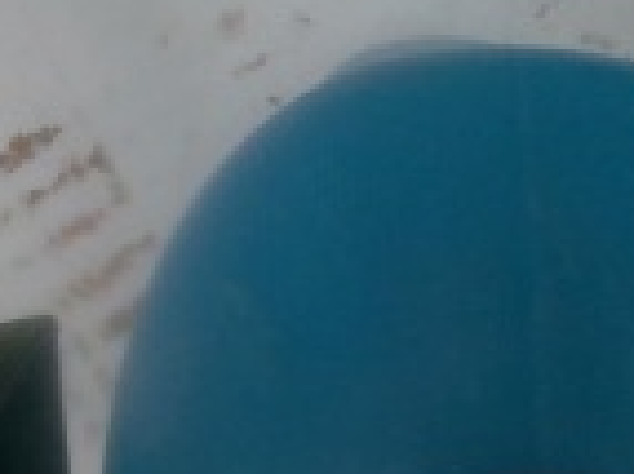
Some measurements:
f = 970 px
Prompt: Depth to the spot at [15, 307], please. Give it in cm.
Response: 26.2 cm

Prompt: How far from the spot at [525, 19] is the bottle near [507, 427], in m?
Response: 0.194 m

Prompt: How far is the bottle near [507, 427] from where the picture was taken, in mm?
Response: 69 mm

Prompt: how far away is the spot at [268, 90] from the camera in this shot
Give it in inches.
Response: 9.9 in

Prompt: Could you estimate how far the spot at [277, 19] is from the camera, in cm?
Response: 25.0 cm

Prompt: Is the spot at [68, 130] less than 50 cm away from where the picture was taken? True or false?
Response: True

